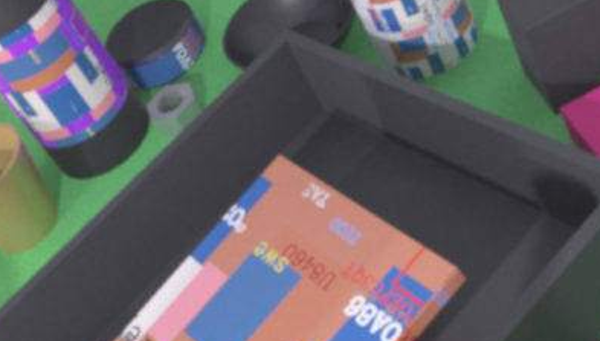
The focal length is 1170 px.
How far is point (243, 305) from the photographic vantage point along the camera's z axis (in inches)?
27.03

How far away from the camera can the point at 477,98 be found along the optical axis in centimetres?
83.1

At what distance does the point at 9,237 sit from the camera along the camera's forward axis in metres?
0.90

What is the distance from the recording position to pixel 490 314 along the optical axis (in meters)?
0.70

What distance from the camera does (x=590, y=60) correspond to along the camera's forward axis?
0.77 metres

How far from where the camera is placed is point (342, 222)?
2.246 ft

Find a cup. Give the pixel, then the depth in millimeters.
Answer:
[8, 201], 869 millimeters

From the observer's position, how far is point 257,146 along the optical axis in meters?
0.85

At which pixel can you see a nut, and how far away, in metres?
[174, 109], 0.953 metres
